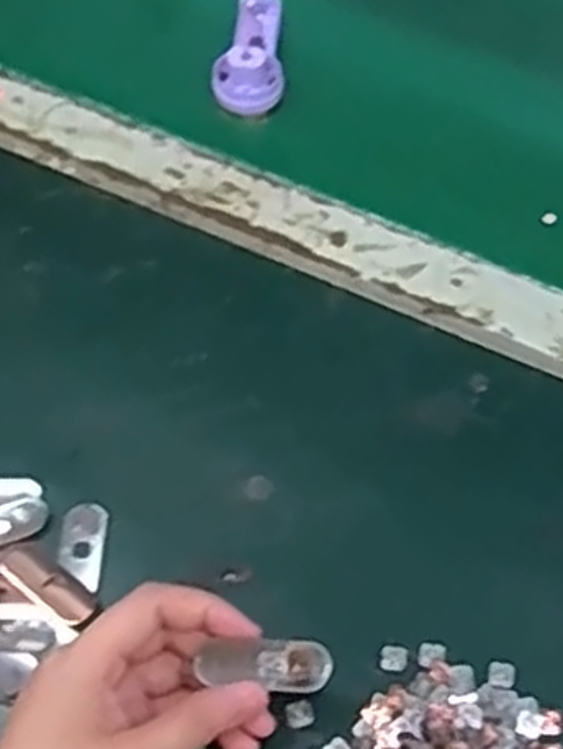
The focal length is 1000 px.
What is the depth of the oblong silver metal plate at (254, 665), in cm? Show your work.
Edge pixels: (192, 664), (333, 667)
True span ≈ 5.4 cm
Apparent span = √((333 − 192)² + (667 − 664)²) = 141 px
Distance = focal length × true span / apparent span = 1000 × 5.4 / 141 = 38.3 cm
